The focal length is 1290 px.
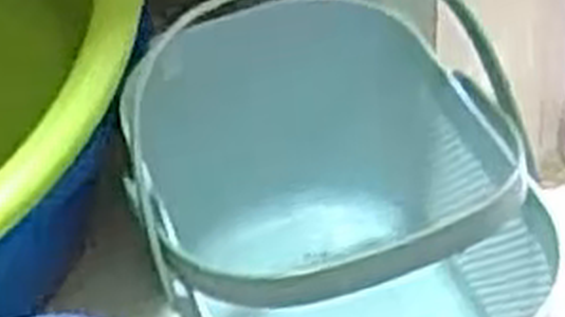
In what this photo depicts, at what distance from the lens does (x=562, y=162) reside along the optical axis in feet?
3.022

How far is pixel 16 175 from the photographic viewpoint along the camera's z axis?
27.34 inches

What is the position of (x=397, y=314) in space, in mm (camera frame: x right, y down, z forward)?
(74, 100, 837)

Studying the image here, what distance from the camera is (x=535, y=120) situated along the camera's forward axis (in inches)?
35.51

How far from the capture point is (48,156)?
2.327 ft

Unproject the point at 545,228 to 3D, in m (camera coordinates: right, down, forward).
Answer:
(0.135, 0.036, 0.666)

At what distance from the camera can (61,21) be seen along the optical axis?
91.6 cm

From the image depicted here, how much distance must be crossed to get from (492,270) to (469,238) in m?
0.050

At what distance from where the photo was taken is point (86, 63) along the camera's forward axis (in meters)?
0.698

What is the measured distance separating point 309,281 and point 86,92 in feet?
0.581

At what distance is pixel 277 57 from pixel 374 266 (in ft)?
0.824

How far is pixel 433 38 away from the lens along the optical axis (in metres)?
0.777

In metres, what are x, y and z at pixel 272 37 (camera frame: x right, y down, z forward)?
(-0.007, -0.077, 0.818)

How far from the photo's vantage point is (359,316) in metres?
0.839

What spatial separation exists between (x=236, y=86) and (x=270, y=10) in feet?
0.228

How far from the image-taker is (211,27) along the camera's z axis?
809mm
